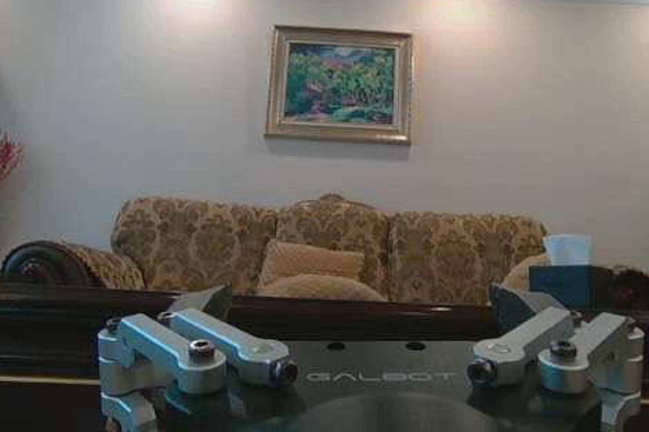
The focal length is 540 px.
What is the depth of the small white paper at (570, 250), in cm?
103.1
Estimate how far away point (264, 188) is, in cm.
280.0
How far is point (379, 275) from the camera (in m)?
2.416
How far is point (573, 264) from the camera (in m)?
1.047
